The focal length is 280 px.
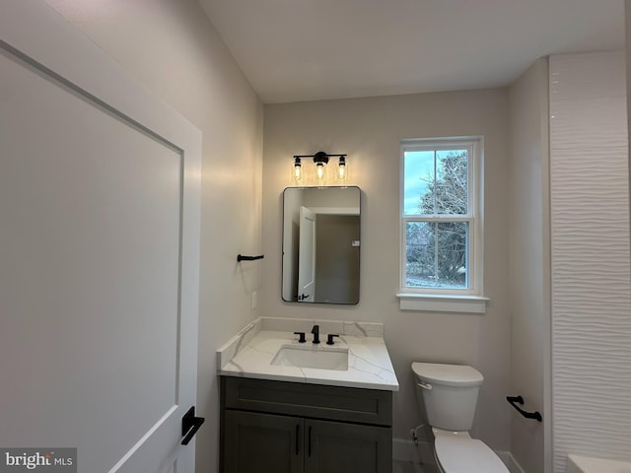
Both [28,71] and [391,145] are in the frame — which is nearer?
[28,71]

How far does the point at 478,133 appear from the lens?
199 centimetres

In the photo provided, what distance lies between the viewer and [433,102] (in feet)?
6.63

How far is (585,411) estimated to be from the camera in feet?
5.03

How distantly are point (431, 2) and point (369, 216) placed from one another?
1.23 meters

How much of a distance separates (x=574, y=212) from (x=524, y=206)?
0.81 feet

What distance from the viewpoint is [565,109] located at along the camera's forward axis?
1.59 meters

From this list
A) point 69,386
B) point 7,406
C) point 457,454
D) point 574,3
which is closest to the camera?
point 7,406

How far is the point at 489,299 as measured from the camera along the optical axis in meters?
1.93

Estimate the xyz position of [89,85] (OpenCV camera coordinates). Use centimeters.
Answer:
(-50, -34, 62)

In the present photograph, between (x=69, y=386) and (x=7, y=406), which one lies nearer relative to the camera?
(x=7, y=406)

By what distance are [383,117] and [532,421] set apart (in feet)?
7.14

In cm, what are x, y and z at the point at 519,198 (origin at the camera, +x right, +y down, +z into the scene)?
(134, -25, 182)

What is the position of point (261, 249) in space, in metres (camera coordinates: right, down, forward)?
(-0.42, 0.10, 2.17)

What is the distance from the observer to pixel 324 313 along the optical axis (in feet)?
6.88

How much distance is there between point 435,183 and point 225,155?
5.03 feet

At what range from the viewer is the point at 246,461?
1.48 m

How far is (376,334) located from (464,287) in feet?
2.44

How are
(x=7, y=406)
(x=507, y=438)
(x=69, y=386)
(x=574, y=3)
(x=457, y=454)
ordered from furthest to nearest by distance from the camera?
1. (x=507, y=438)
2. (x=457, y=454)
3. (x=574, y=3)
4. (x=69, y=386)
5. (x=7, y=406)

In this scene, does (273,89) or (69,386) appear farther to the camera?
(273,89)

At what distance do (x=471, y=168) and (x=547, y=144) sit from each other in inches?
19.5

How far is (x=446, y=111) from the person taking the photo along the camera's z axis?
2.01 m

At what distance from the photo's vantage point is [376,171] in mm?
2072
